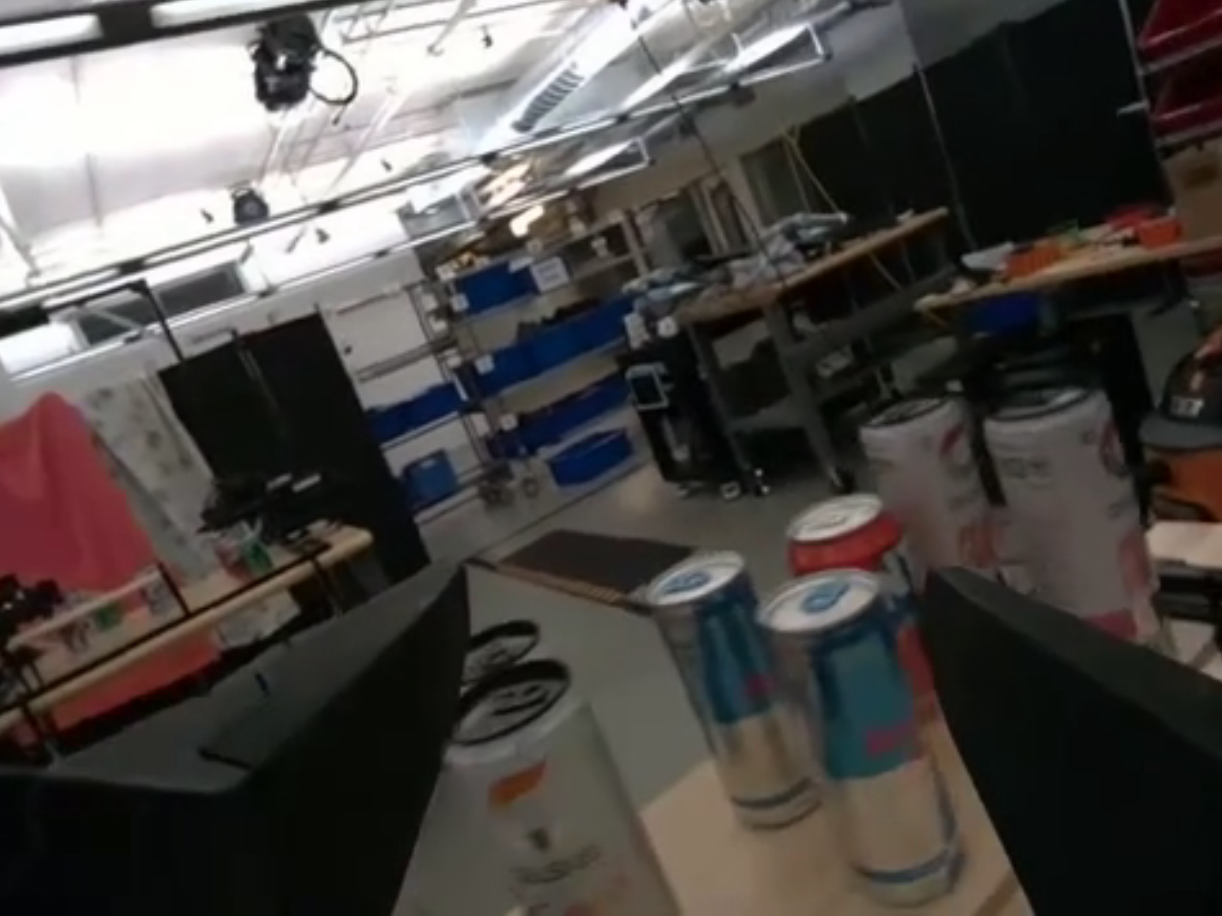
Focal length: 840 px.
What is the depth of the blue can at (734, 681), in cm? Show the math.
Physical size ≈ 14.2 cm
Edges: (686, 562), (791, 822)
Size in pixels = √((791 - 686)² + (822 - 562)²) = 280 px
Distance = focal length · physical size / size in pixels = 840 · 14.2 / 280 = 42.6 cm
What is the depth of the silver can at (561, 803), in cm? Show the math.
Physical size ≈ 5.0 cm
Edges: (494, 834), (618, 778)
Size in pixels = √((618 - 494)² + (834 - 778)²) = 136 px
Distance = focal length · physical size / size in pixels = 840 · 5.0 / 136 = 30.9 cm
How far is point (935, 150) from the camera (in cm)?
421.5
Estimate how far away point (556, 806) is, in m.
0.30
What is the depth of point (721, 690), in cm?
41.3
